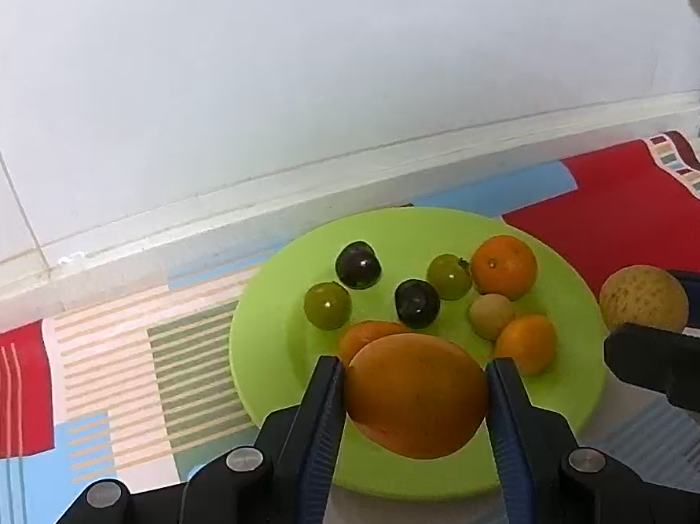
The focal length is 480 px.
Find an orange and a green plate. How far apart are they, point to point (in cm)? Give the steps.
Orange: at (505, 265), depth ≈ 28.5 cm
Green plate: at (273, 347), depth ≈ 25.9 cm
Gap across the image ≈ 14.1 cm
Depth gap = 28.5 - 25.9 = 2.6 cm
Distance = √(gap across the image² + depth gap²) = √(14.1² + 2.6²) = 14.3 cm
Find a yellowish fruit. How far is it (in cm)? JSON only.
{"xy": [640, 294], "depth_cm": 12.4}
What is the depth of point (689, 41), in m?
0.46
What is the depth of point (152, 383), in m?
0.25
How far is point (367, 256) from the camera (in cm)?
30.2
